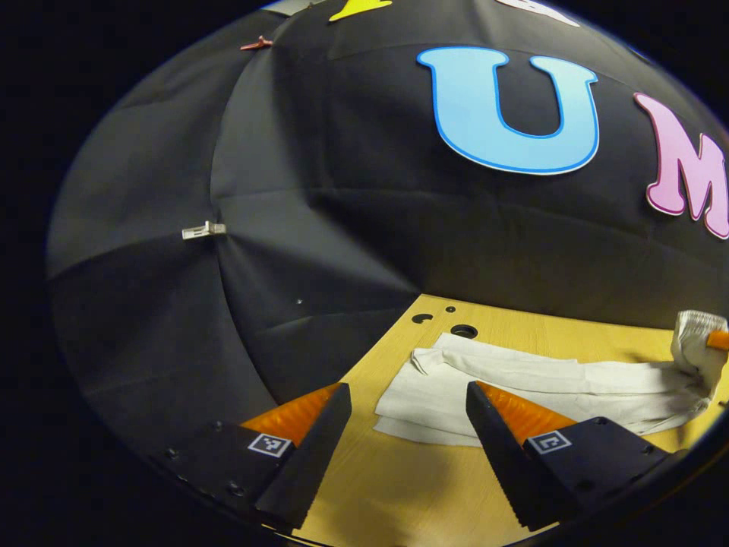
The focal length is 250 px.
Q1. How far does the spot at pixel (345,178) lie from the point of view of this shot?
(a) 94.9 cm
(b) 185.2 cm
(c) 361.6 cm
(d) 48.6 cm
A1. d

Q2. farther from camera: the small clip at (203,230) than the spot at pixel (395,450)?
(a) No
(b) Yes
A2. b

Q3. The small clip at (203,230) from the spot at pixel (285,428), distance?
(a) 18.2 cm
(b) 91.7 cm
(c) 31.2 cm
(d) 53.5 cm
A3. d

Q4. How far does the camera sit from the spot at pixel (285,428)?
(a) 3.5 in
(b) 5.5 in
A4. a

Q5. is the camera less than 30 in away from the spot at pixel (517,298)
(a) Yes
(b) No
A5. a

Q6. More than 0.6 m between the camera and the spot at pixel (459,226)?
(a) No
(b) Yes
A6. a

